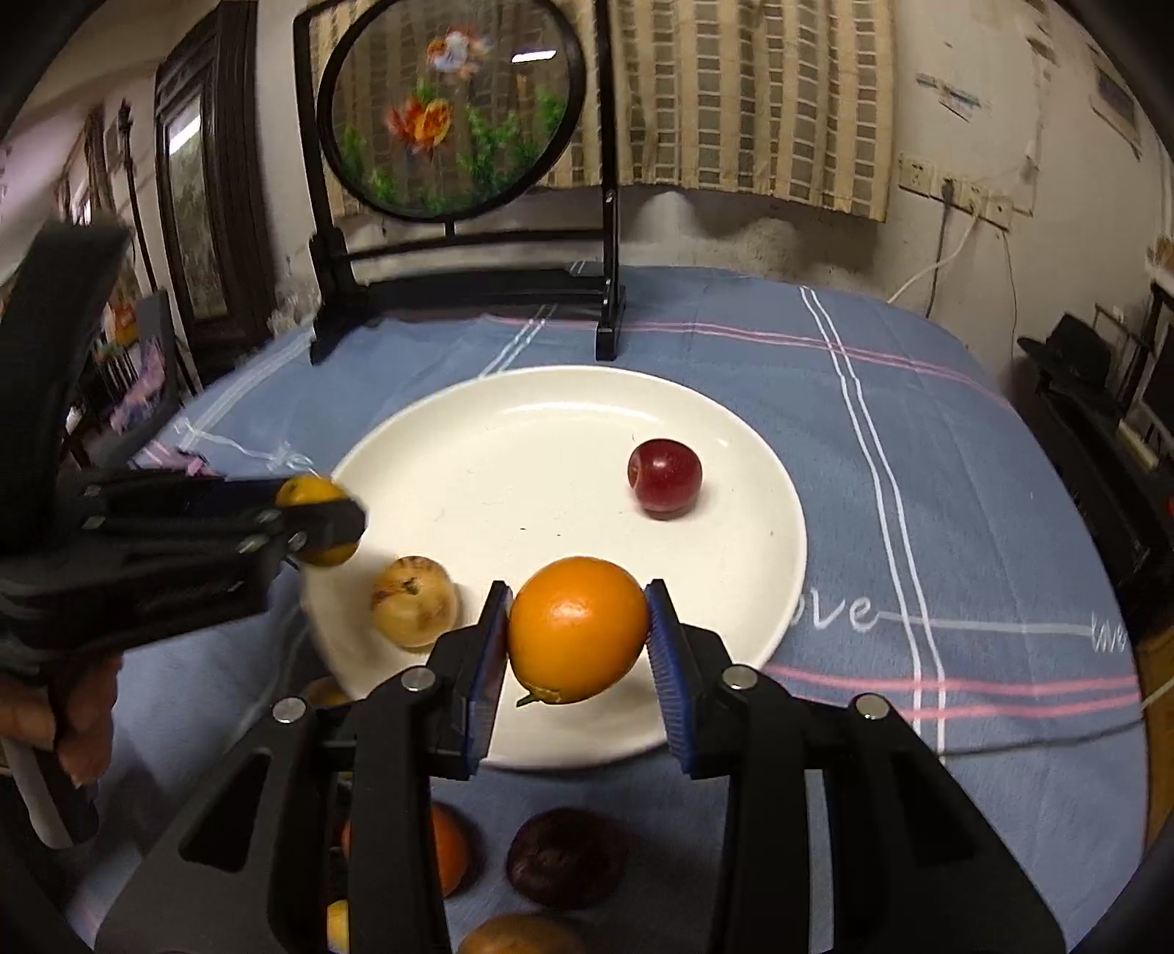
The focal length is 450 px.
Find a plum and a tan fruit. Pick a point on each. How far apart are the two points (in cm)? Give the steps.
Plum: at (665, 478), depth ≈ 22.3 cm
Tan fruit: at (415, 602), depth ≈ 17.3 cm
Offset across the image ≈ 12.2 cm
Depth offset = 22.3 - 17.3 = 5.0 cm
Straight-line distance = √(offset across the image² + depth offset²) = √(12.2² + 5.0²) = 13.2 cm
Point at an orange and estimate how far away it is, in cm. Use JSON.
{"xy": [578, 628], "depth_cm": 9.6}
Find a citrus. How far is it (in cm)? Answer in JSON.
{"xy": [312, 490], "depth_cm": 15.8}
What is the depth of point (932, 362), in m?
0.346
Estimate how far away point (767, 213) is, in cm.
82.1
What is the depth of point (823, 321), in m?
0.408
